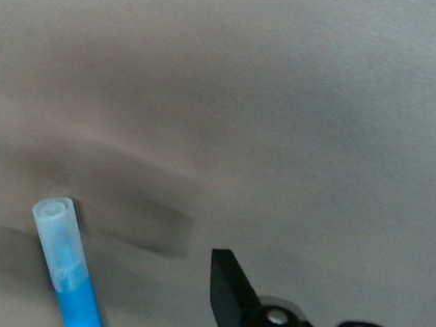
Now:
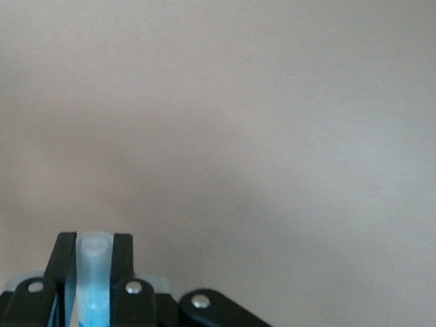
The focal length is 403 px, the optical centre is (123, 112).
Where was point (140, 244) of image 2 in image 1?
[245, 269]
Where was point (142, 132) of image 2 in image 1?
[206, 77]
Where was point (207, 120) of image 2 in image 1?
[335, 19]
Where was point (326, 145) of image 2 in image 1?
out of view
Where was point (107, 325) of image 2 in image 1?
moved
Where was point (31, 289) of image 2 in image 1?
on the gripper
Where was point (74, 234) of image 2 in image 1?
on the gripper
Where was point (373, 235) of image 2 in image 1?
out of view
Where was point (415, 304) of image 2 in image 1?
out of view
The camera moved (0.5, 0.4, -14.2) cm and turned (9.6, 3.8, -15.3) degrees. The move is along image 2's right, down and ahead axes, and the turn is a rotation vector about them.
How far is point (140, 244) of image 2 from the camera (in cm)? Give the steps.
In image 1: (245, 269)
Lens distortion: small
Without the rotation = (245, 269) rotated by (-9.6, -3.8, 15.3) degrees = (168, 375)
Shift in y = 375 - 244 = 131 px
Pixels from centre = 375 - 112 = 263 px
Depth = (focal length * move down - pixels from centre * move ahead) / shift = (403 * 0.4 - 263 * (-14.2)) / 131 = (161.2 - (-3734.6)) / 131 = 3895.8 / 131 = 29.7 cm
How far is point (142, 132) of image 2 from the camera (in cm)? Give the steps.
In image 1: (206, 77)
Lens distortion: small
Without the rotation = (206, 77) rotated by (-9.6, -3.8, 15.3) degrees = (176, 163)
Shift in x = 176 - 142 = 34 px
Pixels from centre = 176 - 123 = 53 px
Depth = (focal length * move right - pixels from centre * move ahead) / shift = (403 * 0.5 - 53 * (-14.2)) / 34 = (201.5 - (-752.6)) / 34 = 954.1 / 34 = 28.1 cm
